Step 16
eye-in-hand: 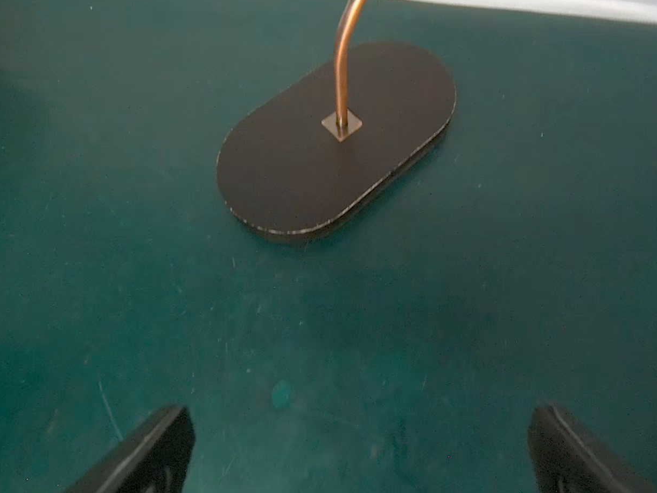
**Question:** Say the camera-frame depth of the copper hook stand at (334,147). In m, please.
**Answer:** About 0.299 meters.

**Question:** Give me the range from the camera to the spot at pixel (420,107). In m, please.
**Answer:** About 0.312 meters.

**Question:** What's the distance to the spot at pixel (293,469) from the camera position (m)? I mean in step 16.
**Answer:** About 0.231 meters.

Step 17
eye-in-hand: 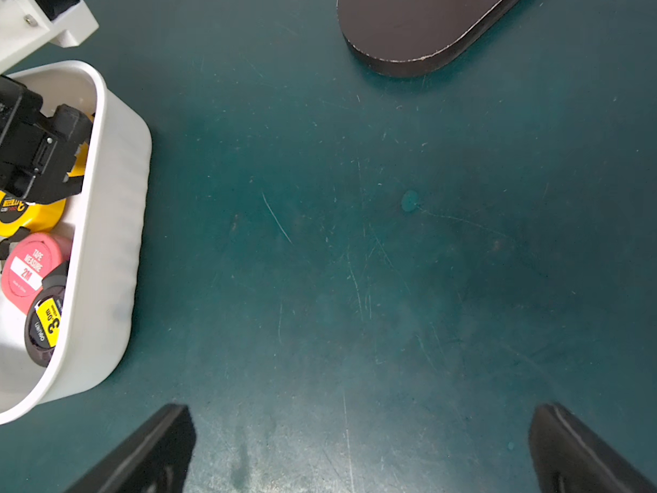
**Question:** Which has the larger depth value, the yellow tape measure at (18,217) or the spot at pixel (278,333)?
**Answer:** The yellow tape measure at (18,217).

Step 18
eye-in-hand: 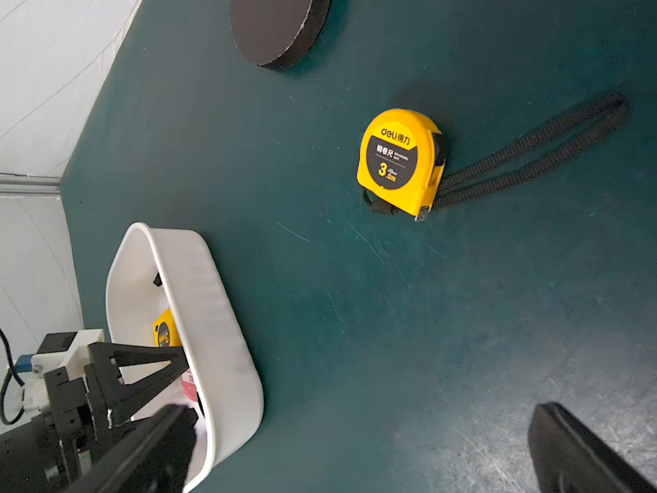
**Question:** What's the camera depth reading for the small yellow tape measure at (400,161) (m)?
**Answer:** About 0.223 meters.

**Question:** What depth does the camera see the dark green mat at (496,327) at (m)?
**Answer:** About 0.217 meters.

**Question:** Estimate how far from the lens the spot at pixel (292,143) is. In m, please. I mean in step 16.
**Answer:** About 0.303 meters.

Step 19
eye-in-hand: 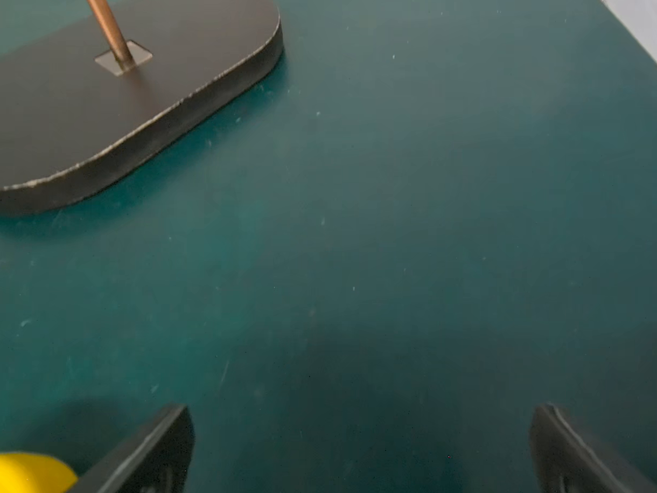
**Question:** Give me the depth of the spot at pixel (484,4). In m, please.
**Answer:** About 0.327 meters.

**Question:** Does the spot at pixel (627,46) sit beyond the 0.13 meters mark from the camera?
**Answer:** Yes.

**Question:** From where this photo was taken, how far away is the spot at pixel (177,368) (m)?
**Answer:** About 0.158 meters.

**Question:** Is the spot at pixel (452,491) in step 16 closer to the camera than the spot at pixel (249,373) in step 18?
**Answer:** Yes.

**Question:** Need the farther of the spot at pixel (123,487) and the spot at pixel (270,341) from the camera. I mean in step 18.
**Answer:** The spot at pixel (270,341).

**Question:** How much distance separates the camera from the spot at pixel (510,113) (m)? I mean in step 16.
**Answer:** About 0.331 meters.

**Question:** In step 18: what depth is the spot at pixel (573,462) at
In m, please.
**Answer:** About 0.076 meters.

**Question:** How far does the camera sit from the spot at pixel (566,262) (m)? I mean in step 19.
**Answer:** About 0.182 meters.

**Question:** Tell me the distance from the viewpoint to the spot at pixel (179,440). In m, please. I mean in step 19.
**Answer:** About 0.104 meters.

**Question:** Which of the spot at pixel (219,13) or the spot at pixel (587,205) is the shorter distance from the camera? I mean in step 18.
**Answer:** The spot at pixel (587,205).

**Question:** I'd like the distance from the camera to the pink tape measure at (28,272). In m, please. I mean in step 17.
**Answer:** About 0.316 meters.

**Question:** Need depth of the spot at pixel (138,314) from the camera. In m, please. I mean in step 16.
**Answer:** About 0.273 meters.

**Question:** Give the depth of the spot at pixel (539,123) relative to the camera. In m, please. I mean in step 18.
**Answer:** About 0.194 meters.

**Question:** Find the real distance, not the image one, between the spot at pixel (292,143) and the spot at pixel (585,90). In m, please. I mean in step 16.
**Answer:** About 0.297 meters.

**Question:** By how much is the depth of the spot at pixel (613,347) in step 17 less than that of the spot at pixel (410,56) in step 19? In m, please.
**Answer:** 0.064 meters.

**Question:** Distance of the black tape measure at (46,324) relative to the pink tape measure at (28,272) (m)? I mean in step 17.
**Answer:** About 0.061 meters.

